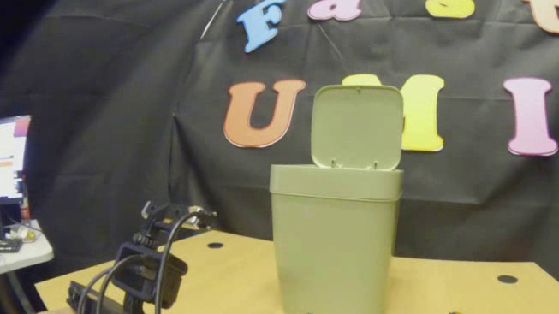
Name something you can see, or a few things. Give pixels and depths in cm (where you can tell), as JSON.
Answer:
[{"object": "bin", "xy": [336, 251], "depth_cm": 38.0}, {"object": "side table", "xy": [20, 246]}, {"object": "screen", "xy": [2, 157]}]

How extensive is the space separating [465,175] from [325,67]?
671mm

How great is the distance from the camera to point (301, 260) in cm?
40.5

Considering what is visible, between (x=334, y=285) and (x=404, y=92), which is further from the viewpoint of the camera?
(x=404, y=92)

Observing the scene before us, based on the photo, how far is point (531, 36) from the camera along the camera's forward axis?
0.56m

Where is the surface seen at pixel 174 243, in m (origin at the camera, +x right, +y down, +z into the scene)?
(-0.403, 0.312, 0.886)

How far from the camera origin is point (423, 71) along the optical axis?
2.636 ft

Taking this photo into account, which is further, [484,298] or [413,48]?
[413,48]

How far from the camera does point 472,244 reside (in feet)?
2.08

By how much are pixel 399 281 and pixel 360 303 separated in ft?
0.81

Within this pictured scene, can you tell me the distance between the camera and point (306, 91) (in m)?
1.00

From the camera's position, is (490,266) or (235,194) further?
(235,194)

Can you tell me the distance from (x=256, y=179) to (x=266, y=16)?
2.759 ft

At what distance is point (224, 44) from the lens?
1205mm

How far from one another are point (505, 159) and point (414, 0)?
0.79 meters

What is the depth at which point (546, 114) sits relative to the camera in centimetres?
52.0

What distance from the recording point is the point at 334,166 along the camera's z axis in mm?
578

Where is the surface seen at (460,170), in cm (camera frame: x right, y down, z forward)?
(53.6, 3.4, 68.7)
